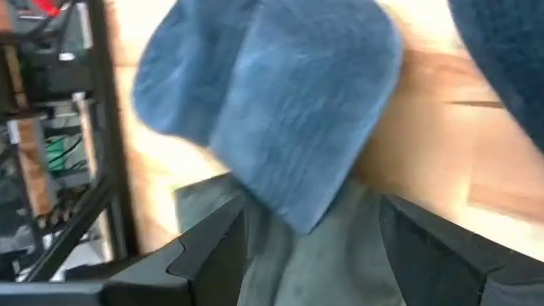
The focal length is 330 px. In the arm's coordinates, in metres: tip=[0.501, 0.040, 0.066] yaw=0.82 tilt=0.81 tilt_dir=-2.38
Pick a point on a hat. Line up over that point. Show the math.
Hat: pixel (267, 77)
Going straight down, the gripper lands at: (415, 165)
Error right in the picture ~ -0.053 m
Error up in the picture ~ 0.039 m
Picture right, in the arm's axes = (cos(yaw), sin(yaw)) = (cos(0.82), sin(0.82)) = (0.682, 0.731)
Picture up, in the arm's axes = (-sin(yaw), cos(yaw)) = (-0.731, 0.682)
Move = error right * picture right + error up * picture up = -0.053 * (0.682, 0.731) + 0.039 * (-0.731, 0.682) = (-0.065, -0.012) m
Target = tip + move = (0.501, 0.040) + (-0.065, -0.012) = (0.436, 0.028) m
Length of the move = sqrt((-0.065)**2 + (-0.012)**2) = 0.066 m
Lined up before the move (within 0.02 m)? 0.066 >= 0.02, so no
